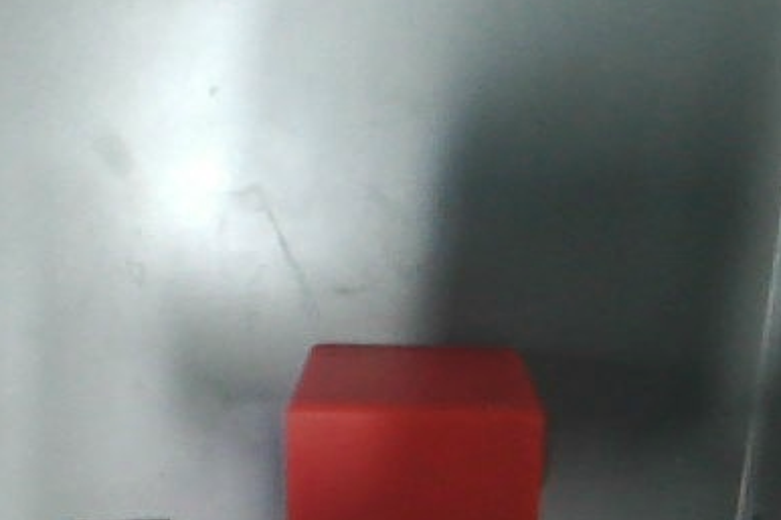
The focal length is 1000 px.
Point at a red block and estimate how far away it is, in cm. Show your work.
Location: (415, 444)
Edges: (289, 494), (537, 498)
Span in the image = √((537 − 289)² + (498 − 494)²) = 248 px
Actual span ≈ 3.4 cm
Distance = focal length × actual span ÷ span in the image = 1000 × 3.4 ÷ 248 = 13.7 cm
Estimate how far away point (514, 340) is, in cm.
16.9
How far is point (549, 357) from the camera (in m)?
0.169
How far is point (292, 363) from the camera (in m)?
0.172
